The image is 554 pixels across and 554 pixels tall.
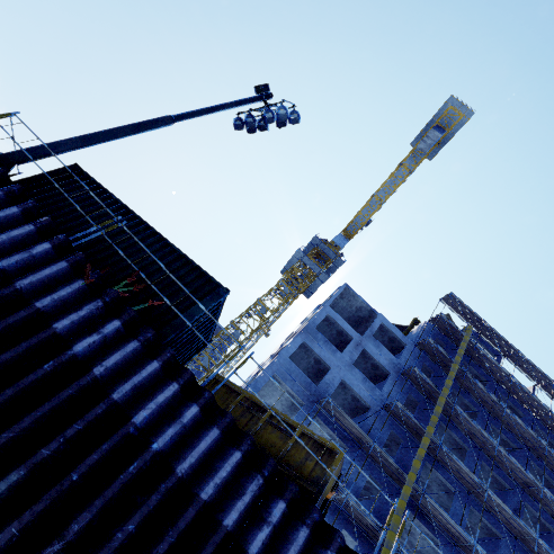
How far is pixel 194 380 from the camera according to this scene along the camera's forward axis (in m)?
6.16

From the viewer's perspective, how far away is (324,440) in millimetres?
7716

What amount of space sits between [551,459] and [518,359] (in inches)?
361

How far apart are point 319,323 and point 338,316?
2.24m

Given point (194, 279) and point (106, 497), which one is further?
point (194, 279)

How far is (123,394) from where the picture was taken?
17.8 feet

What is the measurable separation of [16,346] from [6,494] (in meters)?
2.01

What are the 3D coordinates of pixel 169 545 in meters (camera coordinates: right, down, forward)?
(-1.45, 3.61, 4.64)

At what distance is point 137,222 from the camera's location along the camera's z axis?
9309 millimetres

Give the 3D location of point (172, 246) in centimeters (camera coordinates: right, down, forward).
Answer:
(-272, -79, 915)

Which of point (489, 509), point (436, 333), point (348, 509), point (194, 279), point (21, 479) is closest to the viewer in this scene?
point (21, 479)

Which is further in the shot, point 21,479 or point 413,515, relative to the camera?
point 413,515

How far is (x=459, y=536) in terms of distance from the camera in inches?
915

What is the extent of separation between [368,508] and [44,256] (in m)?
28.0

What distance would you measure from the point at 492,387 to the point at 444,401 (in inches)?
404

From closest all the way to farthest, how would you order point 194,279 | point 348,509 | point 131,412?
point 131,412, point 194,279, point 348,509

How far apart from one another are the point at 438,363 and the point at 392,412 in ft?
26.9

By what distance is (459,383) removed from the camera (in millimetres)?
32454

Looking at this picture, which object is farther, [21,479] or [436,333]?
[436,333]

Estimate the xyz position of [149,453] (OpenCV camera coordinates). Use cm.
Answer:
(-191, 262, 514)

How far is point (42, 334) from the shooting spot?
5374mm

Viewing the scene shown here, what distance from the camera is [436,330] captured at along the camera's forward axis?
35.8 meters

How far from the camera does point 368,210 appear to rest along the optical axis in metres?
54.9
